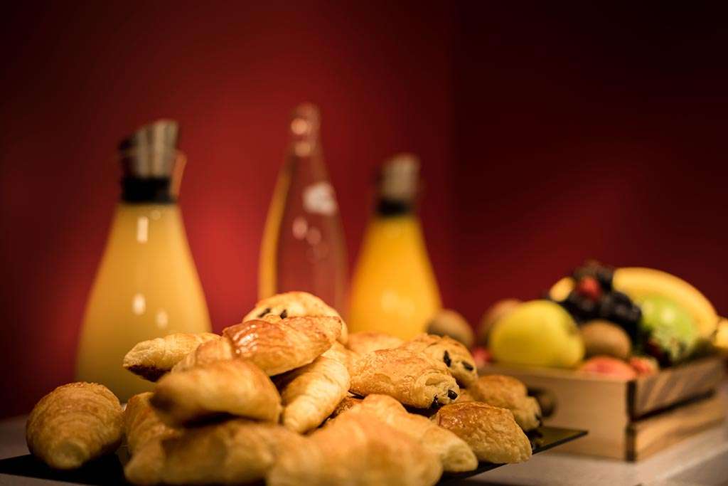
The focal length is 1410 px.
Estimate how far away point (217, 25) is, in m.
1.49
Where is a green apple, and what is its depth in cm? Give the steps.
Location: (537, 336)
Edges: (490, 334), (582, 340)
Size in the image = √((582 - 490)² + (340 - 334)²) = 92 px
Real size ≈ 7.9 cm
Distance from the camera = focal length × real size / size in the image = 1410 × 7.9 / 92 = 121.1 cm
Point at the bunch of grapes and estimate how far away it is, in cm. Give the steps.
Location: (601, 299)
Edges: (572, 276), (638, 328)
Size in the image = √((638 - 572)² + (328 - 276)²) = 84 px
Real size ≈ 7.5 cm
Distance from the camera = focal length × real size / size in the image = 1410 × 7.5 / 84 = 125.9 cm
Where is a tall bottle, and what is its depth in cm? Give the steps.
Location: (141, 265)
Edges: (119, 398), (168, 120)
Size in the image = √((168 - 119)² + (398 - 120)²) = 282 px
Real size ≈ 23.1 cm
Distance from the camera = focal length × real size / size in the image = 1410 × 23.1 / 282 = 115.5 cm
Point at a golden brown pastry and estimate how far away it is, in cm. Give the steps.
Location: (269, 344)
Edges: (173, 368), (340, 331)
Size in the image = √((340 - 173)² + (368 - 331)²) = 171 px
Real size ≈ 10.6 cm
Distance from the camera = focal length × real size / size in the image = 1410 × 10.6 / 171 = 87.4 cm
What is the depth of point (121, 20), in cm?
136.0
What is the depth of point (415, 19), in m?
1.86
